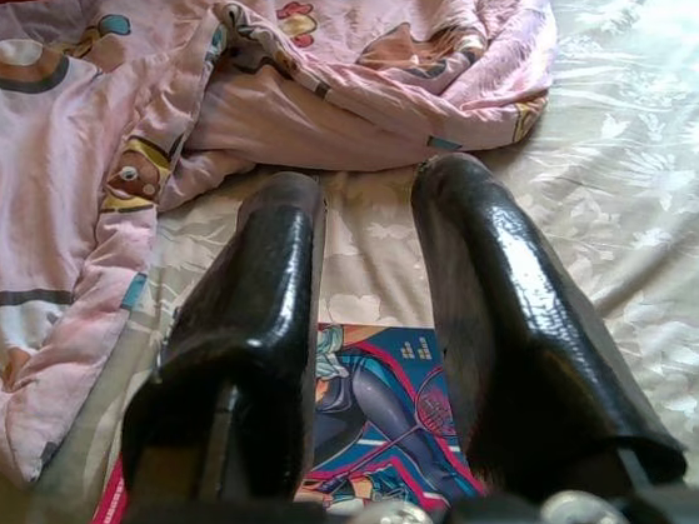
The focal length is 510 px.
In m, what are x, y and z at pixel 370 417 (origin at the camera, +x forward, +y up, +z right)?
(0.310, -0.095, 0.012)

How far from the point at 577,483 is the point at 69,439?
327 millimetres

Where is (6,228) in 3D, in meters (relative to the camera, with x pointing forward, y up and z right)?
(0.374, 0.025, -0.254)

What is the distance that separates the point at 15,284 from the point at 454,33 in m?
0.519

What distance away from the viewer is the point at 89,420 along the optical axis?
32.0 centimetres

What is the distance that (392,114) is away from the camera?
0.443 m

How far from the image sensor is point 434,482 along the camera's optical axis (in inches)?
11.20

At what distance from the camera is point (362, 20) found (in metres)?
0.672

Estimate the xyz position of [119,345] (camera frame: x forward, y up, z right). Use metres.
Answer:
(0.354, -0.058, -0.161)

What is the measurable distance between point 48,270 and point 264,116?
213mm

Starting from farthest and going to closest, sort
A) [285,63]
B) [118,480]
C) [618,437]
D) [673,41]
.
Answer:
[673,41] > [285,63] > [118,480] > [618,437]

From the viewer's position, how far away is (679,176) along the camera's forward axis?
18.67 inches

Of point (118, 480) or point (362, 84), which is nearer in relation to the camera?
point (118, 480)

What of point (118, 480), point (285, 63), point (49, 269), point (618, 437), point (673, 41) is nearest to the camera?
point (618, 437)

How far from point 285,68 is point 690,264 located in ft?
1.265

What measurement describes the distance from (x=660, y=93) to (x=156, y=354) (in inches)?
23.87

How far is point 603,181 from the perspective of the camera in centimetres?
47.1

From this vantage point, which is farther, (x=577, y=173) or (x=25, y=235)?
(x=577, y=173)

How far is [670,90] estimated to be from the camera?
22.71 inches

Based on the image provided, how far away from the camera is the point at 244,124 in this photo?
451mm

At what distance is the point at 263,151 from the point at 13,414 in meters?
0.272

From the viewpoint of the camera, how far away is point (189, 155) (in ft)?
1.493
